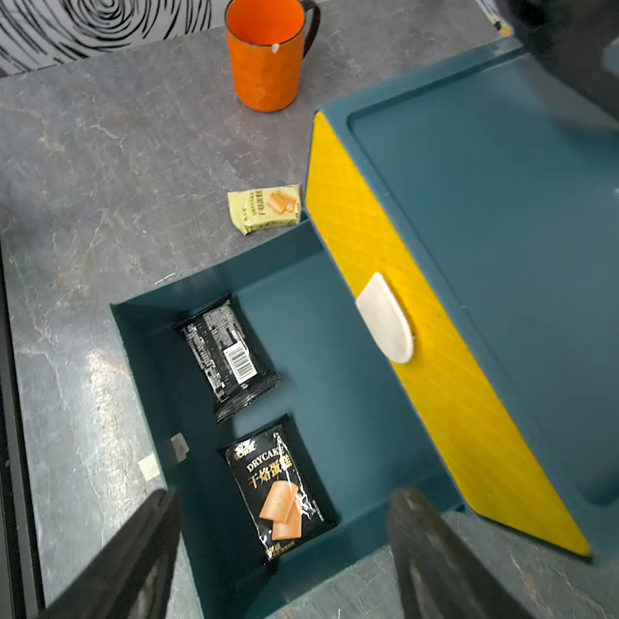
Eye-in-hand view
If pixel rows were numbered from the bottom of the photo upward, which of the pale yellow cookie packet at <265, 207> or the orange mug at <265, 53> would sit on a higher-numbered row? the orange mug
Pushing a blind up over this picture from the bottom, which disappears first: the orange mug at <265, 53> or the pale yellow cookie packet at <265, 207>? the pale yellow cookie packet
